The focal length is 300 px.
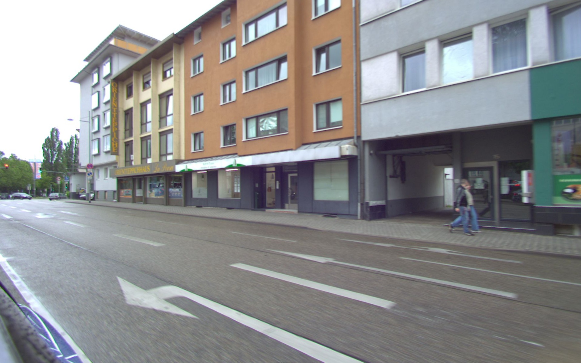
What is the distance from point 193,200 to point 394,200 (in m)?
14.4

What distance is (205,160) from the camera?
68.4 ft

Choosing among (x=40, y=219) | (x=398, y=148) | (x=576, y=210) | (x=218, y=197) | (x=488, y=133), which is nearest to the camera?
(x=576, y=210)

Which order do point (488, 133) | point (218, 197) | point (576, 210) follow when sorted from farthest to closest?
point (218, 197)
point (488, 133)
point (576, 210)

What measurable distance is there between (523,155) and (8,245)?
16.3m

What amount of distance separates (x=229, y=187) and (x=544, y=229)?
17.0 m

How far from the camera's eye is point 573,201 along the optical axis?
889cm

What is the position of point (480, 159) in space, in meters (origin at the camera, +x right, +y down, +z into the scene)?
(7.68, -0.79, 11.90)

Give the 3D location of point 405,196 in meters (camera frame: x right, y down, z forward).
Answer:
(6.41, 0.82, 16.17)

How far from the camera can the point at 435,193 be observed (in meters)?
20.2

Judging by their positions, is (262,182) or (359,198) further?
(262,182)

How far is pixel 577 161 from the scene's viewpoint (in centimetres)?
996

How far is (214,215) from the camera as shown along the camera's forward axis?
1717 cm

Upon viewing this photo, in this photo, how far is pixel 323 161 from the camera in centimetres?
1465

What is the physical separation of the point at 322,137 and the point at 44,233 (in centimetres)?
1132

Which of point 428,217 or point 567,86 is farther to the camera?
point 428,217

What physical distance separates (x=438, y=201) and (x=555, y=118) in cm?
1212

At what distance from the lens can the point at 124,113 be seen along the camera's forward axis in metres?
31.9

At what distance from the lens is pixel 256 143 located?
16.9 m

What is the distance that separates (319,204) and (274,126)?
4.81 metres

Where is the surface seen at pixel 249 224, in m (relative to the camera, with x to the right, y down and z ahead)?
(-1.67, 1.95, 13.92)

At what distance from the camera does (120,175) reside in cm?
2957
